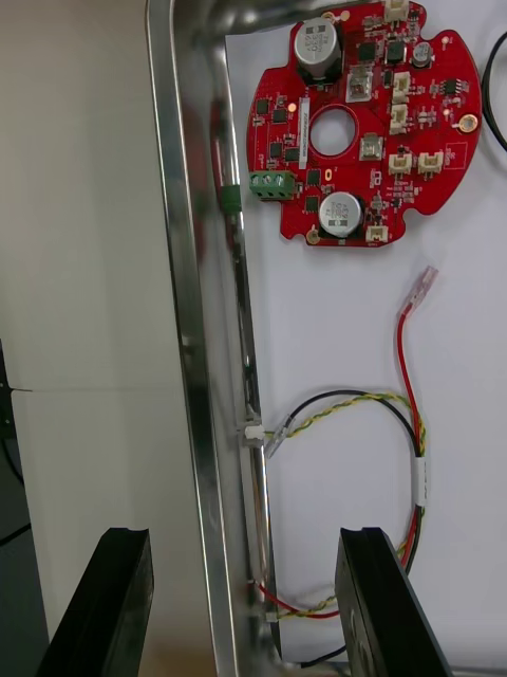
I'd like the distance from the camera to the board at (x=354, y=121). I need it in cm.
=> Approximately 16.5 cm.
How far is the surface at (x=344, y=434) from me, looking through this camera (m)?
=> Approximately 0.192 m.
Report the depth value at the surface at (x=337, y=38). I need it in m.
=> Approximately 0.149 m.
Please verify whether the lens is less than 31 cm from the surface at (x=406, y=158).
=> Yes.
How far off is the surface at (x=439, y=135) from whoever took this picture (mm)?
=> Approximately 155 mm.
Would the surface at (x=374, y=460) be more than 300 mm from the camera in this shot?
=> No.
